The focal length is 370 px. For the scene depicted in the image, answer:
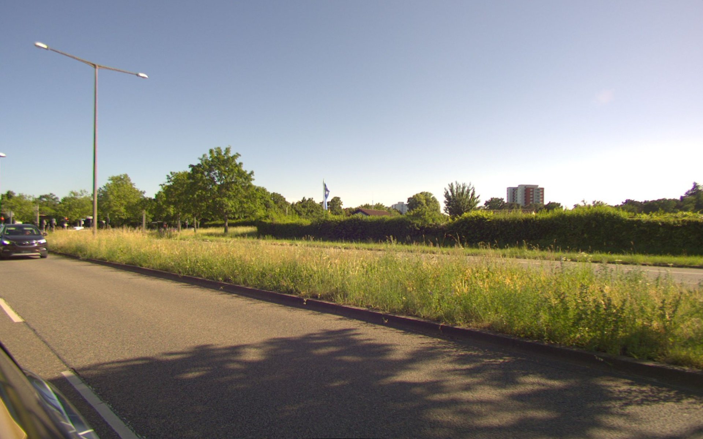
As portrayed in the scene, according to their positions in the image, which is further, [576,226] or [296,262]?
[576,226]

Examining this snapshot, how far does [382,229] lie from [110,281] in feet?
82.6

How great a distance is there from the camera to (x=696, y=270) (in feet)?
44.3

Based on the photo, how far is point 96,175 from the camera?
23.8 m

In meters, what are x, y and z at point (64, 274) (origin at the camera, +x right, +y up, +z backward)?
(-9.31, -1.81, -12.10)

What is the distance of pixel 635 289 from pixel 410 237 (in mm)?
25152

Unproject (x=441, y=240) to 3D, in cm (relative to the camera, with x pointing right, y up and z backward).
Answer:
(763, -170, -2917)

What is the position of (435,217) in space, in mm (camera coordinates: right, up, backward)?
(11258, 134, -45715)

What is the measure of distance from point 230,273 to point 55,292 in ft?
12.8

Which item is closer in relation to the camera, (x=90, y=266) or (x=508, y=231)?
(x=90, y=266)

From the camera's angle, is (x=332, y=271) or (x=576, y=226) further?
(x=576, y=226)

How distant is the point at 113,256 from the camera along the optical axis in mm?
14745

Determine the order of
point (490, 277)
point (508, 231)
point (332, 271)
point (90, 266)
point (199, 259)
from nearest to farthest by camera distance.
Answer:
1. point (490, 277)
2. point (332, 271)
3. point (199, 259)
4. point (90, 266)
5. point (508, 231)

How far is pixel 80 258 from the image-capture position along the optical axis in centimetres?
1636

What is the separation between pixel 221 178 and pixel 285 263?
141ft

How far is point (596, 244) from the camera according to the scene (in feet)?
75.1

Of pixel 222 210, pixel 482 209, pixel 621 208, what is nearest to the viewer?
pixel 621 208

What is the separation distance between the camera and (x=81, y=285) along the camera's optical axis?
9.63 m

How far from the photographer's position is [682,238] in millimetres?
20350

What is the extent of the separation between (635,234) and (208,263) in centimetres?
2388

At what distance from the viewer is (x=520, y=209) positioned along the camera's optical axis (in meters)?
27.3

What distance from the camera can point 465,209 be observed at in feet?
104

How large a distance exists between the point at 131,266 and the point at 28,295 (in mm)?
5121
